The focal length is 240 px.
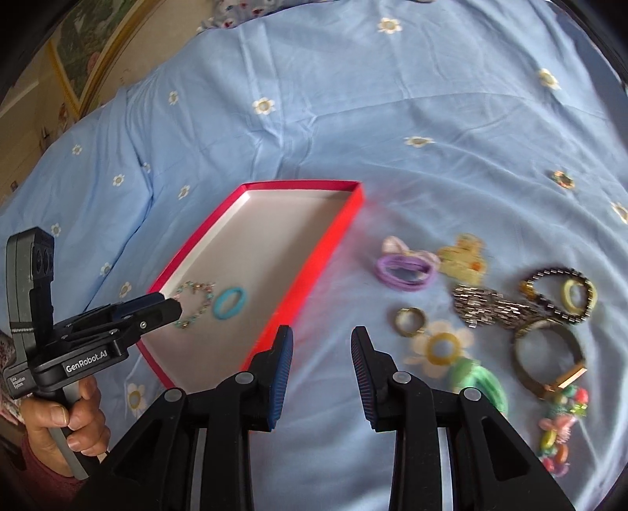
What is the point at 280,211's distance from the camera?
322 millimetres

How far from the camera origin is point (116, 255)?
0.552 m

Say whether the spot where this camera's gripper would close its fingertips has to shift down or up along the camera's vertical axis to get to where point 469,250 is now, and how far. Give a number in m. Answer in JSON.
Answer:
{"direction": "up", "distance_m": 0.051}

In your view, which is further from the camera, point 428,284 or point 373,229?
point 373,229

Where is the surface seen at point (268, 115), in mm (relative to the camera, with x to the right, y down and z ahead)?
(-106, -322, 424)

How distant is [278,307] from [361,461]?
0.411 ft

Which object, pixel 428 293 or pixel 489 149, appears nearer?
pixel 428 293

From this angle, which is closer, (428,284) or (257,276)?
(428,284)

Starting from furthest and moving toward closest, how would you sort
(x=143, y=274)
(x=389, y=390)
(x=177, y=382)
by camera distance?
1. (x=143, y=274)
2. (x=177, y=382)
3. (x=389, y=390)

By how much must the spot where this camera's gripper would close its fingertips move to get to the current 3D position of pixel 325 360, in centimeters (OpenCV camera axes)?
(0.4, 2.9, 3.8)

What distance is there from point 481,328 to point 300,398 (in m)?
0.138

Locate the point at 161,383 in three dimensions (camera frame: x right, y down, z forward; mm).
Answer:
(-176, 127, 205)

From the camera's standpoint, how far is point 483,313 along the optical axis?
0.145m

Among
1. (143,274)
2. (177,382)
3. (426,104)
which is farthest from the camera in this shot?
(143,274)

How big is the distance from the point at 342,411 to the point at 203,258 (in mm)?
276

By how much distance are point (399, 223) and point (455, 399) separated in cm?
19.3

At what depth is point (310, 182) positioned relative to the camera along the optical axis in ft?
0.986

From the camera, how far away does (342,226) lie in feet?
0.793

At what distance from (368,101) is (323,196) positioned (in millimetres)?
244

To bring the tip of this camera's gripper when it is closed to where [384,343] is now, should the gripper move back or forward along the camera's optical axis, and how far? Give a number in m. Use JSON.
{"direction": "forward", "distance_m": 0.033}

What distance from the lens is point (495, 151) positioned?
0.782ft

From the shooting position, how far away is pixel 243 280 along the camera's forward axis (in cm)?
25.9

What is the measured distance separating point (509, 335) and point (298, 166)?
37.1 centimetres

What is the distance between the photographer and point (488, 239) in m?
0.176

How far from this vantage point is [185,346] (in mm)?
224

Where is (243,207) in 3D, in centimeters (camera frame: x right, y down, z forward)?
(-12.1, -9.9, 36.8)

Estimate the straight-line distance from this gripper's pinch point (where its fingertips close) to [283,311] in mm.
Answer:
64
